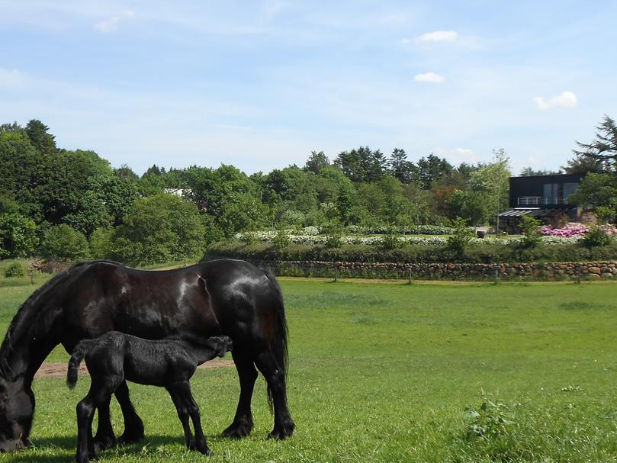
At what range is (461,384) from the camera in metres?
14.2

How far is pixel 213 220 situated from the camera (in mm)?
78788

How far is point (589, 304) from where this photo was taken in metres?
30.6

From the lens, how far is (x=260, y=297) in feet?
26.4

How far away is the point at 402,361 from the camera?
19200 mm

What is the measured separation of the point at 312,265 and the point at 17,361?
40295 millimetres

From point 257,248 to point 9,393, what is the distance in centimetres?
4460

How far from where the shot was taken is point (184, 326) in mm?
7590

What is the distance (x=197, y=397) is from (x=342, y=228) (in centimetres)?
3752

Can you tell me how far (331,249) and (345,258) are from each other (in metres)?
1.41

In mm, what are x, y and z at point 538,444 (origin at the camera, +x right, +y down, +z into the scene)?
(2031, 1887, 5868)

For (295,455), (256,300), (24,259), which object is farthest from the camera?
(24,259)

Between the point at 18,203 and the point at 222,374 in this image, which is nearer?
the point at 222,374

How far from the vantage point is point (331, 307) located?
31964 mm

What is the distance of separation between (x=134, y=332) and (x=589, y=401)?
641cm

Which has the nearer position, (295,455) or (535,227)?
(295,455)

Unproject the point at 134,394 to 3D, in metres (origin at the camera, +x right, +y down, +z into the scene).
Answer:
(-4.01, 3.77, 14.67)

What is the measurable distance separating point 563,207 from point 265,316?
234 feet

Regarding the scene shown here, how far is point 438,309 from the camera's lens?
30.5m

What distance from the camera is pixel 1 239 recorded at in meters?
71.6

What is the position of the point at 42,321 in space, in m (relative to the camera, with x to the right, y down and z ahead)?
(-3.10, 1.05, 7.34)

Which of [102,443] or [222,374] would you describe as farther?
[222,374]

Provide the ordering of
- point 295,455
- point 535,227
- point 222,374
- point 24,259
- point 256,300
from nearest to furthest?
1. point 295,455
2. point 256,300
3. point 222,374
4. point 535,227
5. point 24,259
